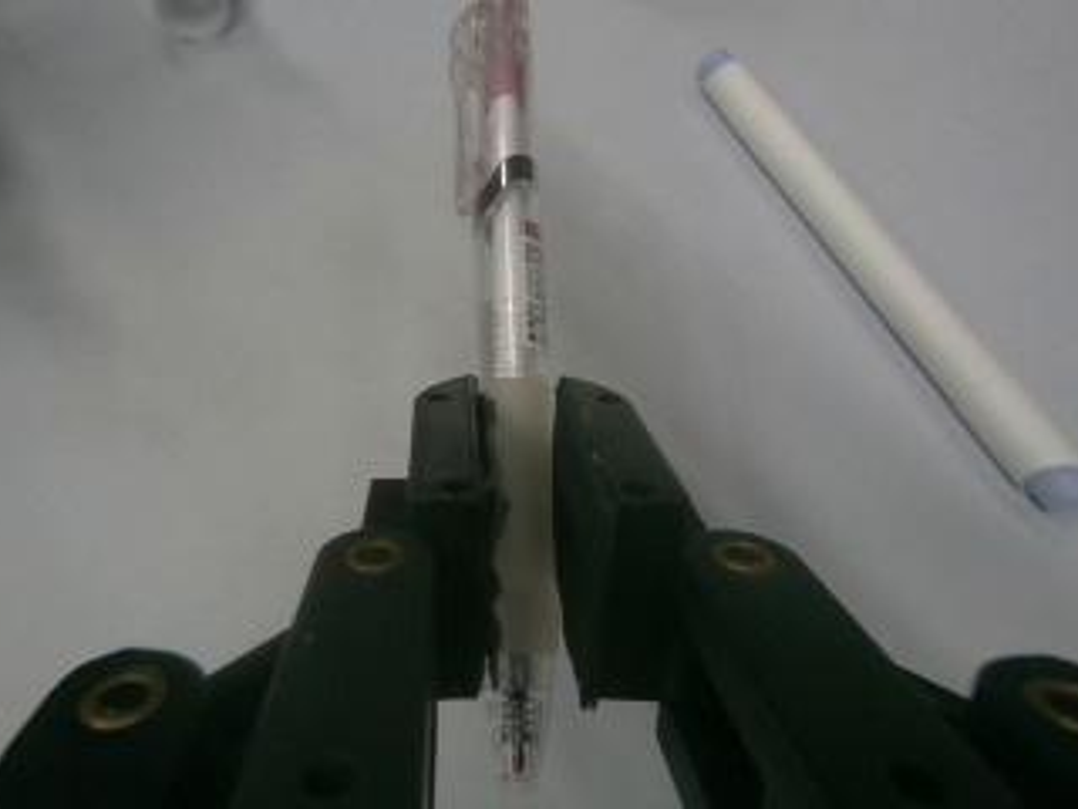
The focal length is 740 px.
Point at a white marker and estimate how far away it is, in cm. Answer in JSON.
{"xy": [1008, 423], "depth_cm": 15.0}
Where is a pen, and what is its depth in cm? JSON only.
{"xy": [490, 99], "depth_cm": 11.7}
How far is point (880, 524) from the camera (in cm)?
15.5
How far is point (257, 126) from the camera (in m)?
0.240
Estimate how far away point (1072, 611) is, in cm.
14.3
